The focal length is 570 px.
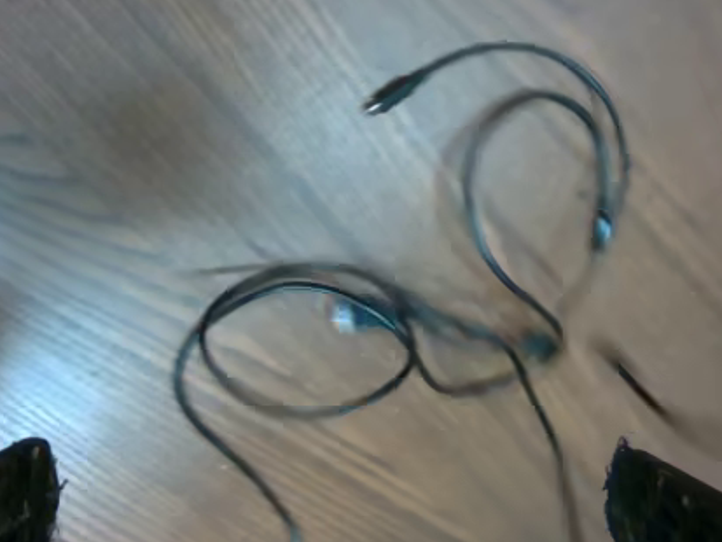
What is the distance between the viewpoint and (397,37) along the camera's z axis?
1.066 ft

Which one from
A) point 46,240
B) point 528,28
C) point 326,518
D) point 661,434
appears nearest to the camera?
point 46,240

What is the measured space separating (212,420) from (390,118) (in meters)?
0.226

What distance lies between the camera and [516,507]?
0.467 metres

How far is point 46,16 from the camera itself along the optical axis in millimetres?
280

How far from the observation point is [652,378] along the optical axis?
0.457 meters

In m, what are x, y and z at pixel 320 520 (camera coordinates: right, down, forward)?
(-0.030, 0.186, 0.422)

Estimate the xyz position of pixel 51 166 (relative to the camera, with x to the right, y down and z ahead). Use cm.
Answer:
(-16.9, -5.7, 30.2)

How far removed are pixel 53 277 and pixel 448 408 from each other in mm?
277

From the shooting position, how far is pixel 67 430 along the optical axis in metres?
0.352

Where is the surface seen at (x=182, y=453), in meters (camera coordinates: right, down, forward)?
(-0.120, 0.123, 0.377)

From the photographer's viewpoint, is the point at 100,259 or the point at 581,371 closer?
the point at 100,259

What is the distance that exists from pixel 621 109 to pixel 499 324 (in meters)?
0.163

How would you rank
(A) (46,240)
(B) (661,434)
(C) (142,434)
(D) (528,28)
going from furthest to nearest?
(B) (661,434) > (C) (142,434) > (D) (528,28) > (A) (46,240)

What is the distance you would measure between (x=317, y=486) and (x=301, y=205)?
0.686 feet

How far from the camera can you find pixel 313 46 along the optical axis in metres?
0.315

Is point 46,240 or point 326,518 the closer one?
point 46,240

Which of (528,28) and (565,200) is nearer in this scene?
(528,28)

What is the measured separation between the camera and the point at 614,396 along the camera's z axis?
45.3 centimetres

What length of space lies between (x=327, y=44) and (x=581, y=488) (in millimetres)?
402

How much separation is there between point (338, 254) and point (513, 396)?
0.587ft

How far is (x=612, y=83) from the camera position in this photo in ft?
1.202

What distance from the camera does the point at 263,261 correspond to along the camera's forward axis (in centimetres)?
34.8
